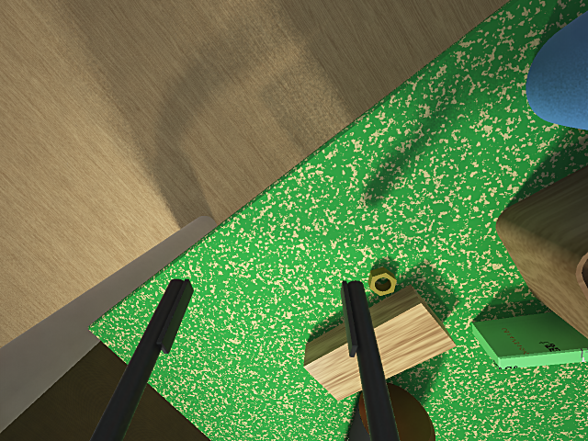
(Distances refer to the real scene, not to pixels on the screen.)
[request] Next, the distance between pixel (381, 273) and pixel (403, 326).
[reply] Approx. 1.4 in
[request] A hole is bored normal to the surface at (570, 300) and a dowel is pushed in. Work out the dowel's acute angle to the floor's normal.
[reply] Approx. 90 degrees
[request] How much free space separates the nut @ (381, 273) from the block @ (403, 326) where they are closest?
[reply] Approx. 0.3 in
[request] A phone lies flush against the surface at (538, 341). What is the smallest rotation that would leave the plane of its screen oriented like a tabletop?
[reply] Approx. 90 degrees
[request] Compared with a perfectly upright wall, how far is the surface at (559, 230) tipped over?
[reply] Approx. 0 degrees
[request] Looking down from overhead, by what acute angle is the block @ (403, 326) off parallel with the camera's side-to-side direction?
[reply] Approx. 41 degrees
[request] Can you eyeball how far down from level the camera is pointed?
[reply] Approx. 69 degrees
